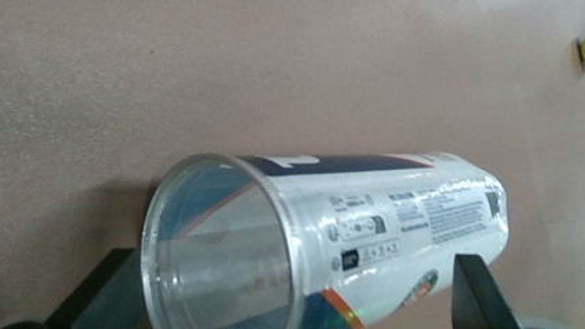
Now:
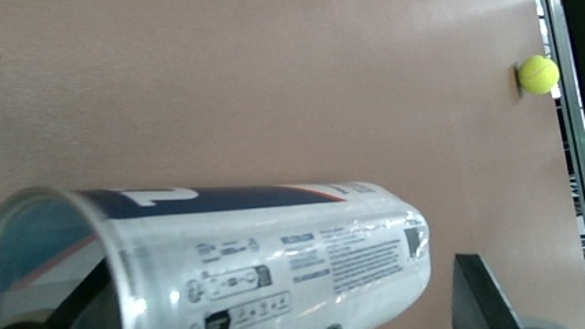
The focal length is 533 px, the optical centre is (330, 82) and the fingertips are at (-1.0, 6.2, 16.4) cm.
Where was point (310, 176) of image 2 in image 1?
[394, 147]
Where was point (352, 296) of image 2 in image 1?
[446, 247]
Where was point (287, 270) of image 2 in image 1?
[396, 221]
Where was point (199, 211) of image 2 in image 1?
[326, 172]
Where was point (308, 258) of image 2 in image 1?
[411, 212]
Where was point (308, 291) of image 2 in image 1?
[413, 239]
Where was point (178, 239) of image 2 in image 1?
[315, 192]
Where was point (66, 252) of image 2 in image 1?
[212, 209]
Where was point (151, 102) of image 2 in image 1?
[263, 85]
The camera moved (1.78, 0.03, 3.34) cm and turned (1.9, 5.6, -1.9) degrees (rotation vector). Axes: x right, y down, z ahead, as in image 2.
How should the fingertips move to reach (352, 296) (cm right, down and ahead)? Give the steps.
In image 1: (446, 247)
Lens distortion: small
Corrected for the turn = (446, 247) rotated by (-1.9, -5.6, 1.9) degrees = (388, 267)
Disparity in x = 388 - 352 = 36 px
Pixels from centre = 388 - 330 = 58 px
Depth = (focal length * move right - pixels from centre * move ahead) / disparity = (533 * 1.78 - 58 * 3.34) / 36 = (948.74 - 193.72) / 36 = 755.02 / 36 = 21.0 cm
Right of the camera = (x - centre x) * depth / focal length = (352 - 330) * 21.0 / 533 = 0.9 cm
Down from the camera = (y - centre y) * depth / focal length = (296 - 82) * 21.0 / 533 = 8.4 cm
Offset = (right, down, depth) - fingertips = (0.9, 8.4, 21.0) - (-1.0, 6.2, 16.4) = (1.9, 2.2, 4.6) cm
Between the fingers? no
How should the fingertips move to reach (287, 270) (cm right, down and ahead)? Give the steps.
In image 1: (396, 221)
Lens distortion: small
Corrected for the turn = (396, 221) rotated by (-1.9, -5.6, 1.9) degrees = (339, 240)
Disparity in x = 339 - 287 = 52 px
Pixels from centre = 339 - 330 = 9 px
Depth = (focal length * move right - pixels from centre * move ahead) / disparity = (533 * 1.78 - 9 * 3.34) / 52 = (948.74 - 30.06) / 52 = 918.68 / 52 = 17.7 cm
Right of the camera = (x - centre x) * depth / focal length = (287 - 330) * 17.7 / 533 = -1.4 cm
Down from the camera = (y - centre y) * depth / focal length = (270 - 82) * 17.7 / 533 = 6.2 cm
Offset = (right, down, depth) - fingertips = (-1.4, 6.2, 17.7) - (-1.0, 6.2, 16.4) = (-0.4, 0.0, 1.3) cm
Between the fingers? maybe
